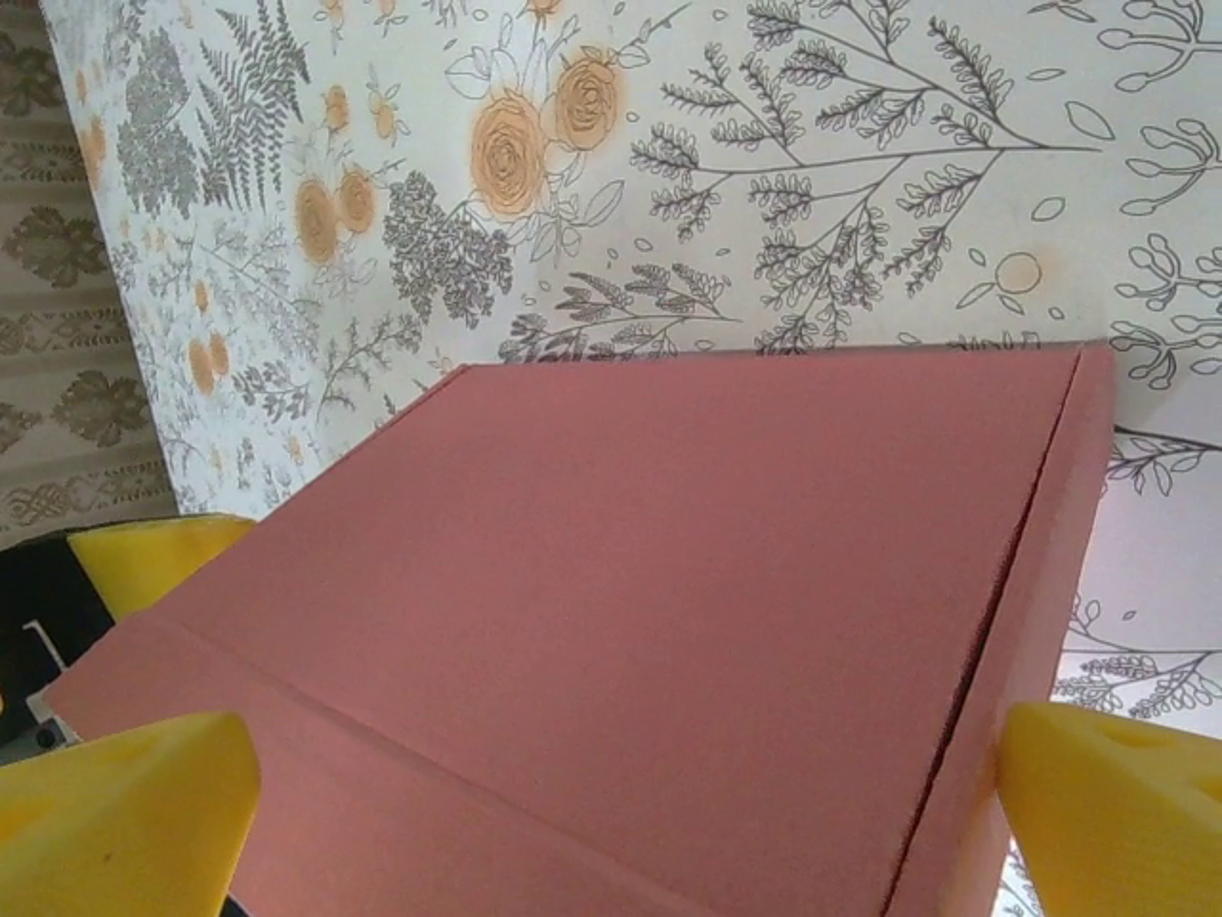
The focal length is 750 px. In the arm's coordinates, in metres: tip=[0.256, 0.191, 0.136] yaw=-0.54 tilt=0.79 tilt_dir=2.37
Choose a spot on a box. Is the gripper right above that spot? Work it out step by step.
Box: pixel (652, 631)
Where the gripper would land: (693, 696)
Offset right in the picture ≈ -0.016 m
Offset up in the picture ≈ 0.000 m
Picture right, in the arm's axes = (cos(yaw), sin(yaw)) = (cos(-0.54), sin(-0.54)) = (0.858, -0.514)
Picture up, in the arm's axes = (-sin(yaw), cos(yaw)) = (0.514, 0.858)
Move = offset right * picture right + offset up * picture up = -0.016 * (0.858, -0.514) + 0.000 * (0.514, 0.858) = (-0.014, 0.008) m
Target = tip + move = (0.256, 0.191) + (-0.014, 0.008) = (0.242, 0.199) m
Length of the move = sqrt((-0.014)^2 + 0.008^2) = 0.016 m
Lined up (within 0.02 m)? 0.016 < 0.02, so yes
